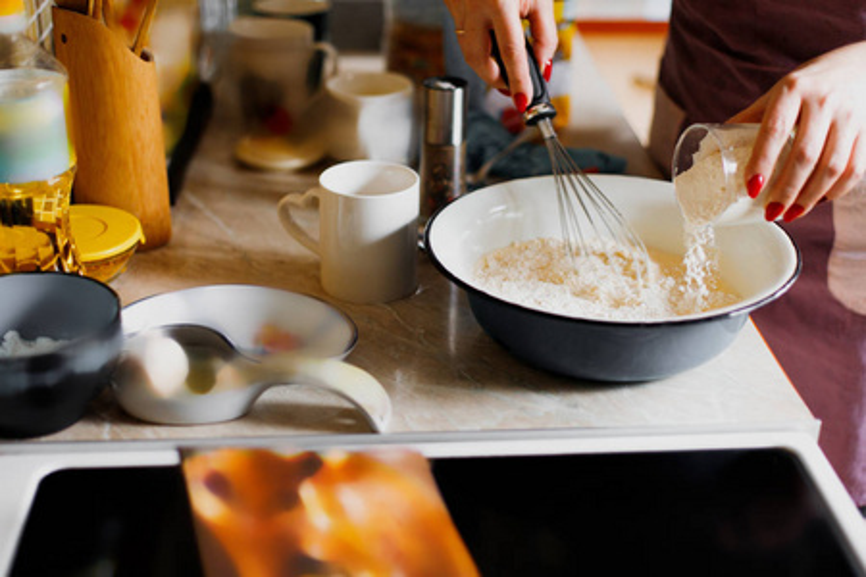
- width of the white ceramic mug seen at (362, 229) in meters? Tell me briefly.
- Around 0.093 m, I'd say.
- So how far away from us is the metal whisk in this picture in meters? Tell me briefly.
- 1.221 m or so.
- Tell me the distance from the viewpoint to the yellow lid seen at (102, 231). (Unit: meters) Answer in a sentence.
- It's about 1.156 m away.
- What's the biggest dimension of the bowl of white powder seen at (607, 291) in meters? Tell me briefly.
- Around 0.265 m long.
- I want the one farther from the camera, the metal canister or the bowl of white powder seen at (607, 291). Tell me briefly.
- The metal canister.
